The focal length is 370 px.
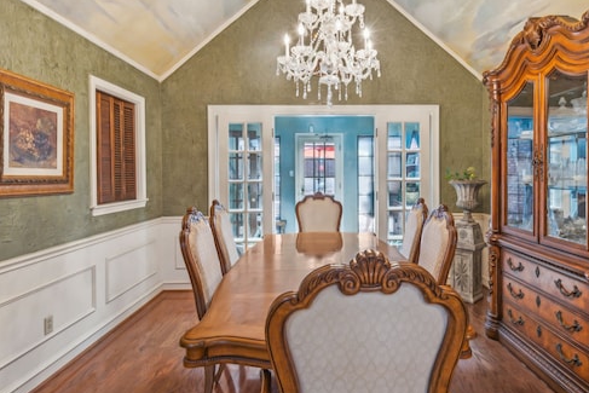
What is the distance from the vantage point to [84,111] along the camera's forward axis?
9.64 feet

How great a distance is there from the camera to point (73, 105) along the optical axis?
2.79 m

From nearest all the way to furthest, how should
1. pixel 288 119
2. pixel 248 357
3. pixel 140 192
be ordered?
pixel 248 357
pixel 140 192
pixel 288 119

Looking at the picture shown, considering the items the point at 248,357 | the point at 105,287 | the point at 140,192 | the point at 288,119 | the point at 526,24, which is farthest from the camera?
the point at 288,119

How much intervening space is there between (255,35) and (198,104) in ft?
3.19

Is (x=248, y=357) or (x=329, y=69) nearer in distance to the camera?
(x=248, y=357)

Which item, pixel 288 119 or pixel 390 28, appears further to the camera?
pixel 288 119

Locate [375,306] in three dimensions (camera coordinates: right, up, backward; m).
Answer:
(0.20, -0.27, -0.92)

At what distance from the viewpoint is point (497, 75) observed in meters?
2.64

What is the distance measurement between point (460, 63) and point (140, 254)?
3.86 m

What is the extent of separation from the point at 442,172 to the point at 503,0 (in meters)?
1.82

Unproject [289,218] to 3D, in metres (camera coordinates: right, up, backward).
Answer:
(-0.06, -0.36, -6.54)

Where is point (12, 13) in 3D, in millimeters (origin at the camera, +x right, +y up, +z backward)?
(-1606, 1056, -2240)

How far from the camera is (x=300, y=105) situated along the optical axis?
4.04 metres

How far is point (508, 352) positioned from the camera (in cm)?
260

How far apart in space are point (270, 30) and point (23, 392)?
3591 mm

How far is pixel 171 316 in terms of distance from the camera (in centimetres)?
356

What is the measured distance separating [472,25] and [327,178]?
3.66 meters

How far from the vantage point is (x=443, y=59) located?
12.8ft

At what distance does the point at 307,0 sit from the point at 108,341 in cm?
291

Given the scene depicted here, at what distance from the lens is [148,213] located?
396 centimetres

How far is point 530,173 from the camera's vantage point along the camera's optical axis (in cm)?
236
